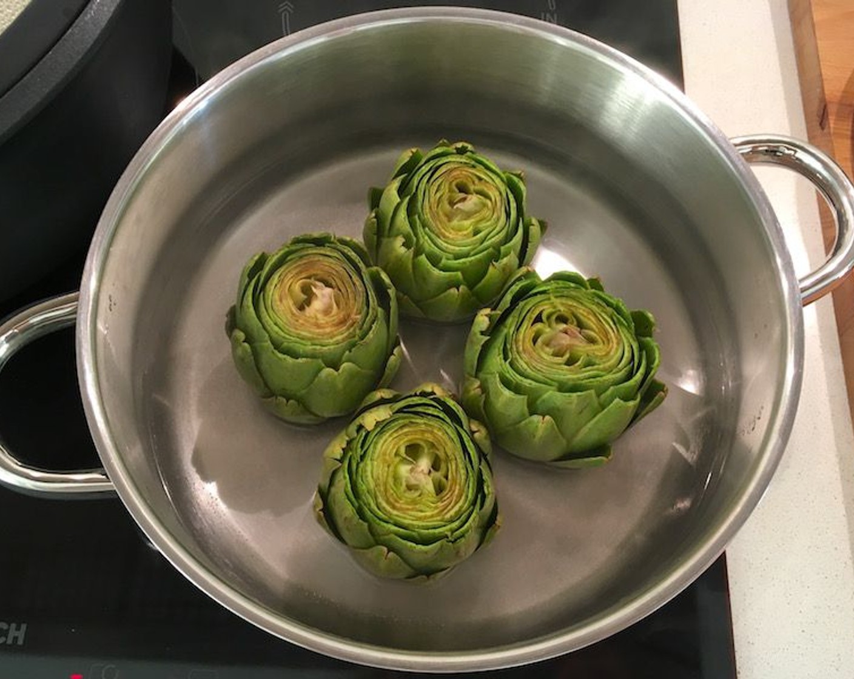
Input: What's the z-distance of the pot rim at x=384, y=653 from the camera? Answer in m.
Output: 0.486 m
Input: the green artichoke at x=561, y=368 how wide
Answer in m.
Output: 0.086 m
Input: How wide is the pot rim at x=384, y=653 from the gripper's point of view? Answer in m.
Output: 0.275 m
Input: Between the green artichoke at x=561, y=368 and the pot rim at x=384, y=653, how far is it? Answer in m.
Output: 0.150 m
